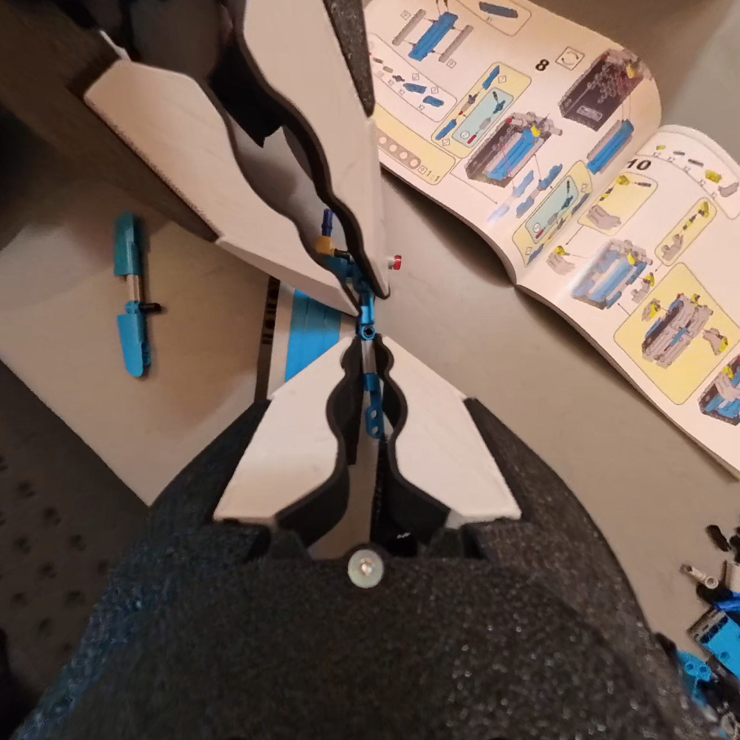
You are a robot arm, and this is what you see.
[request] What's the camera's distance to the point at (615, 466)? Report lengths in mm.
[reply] 194 mm
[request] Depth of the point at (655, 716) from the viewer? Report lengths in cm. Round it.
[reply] 4 cm
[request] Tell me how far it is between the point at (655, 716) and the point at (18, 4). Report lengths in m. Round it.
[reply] 0.16 m
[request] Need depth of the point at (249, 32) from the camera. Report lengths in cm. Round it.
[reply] 8 cm
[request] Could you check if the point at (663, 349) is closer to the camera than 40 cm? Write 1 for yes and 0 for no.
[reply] 1
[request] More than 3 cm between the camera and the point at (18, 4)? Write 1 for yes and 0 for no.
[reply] 1
